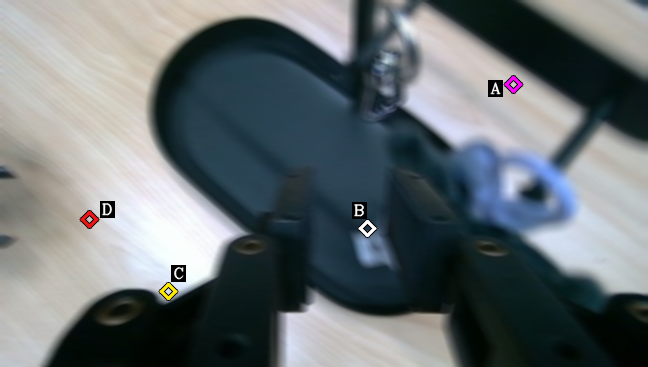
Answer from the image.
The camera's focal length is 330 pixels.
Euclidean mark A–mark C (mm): 350
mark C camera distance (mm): 282
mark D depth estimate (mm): 298
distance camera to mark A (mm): 292
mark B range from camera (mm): 277
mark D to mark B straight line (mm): 249
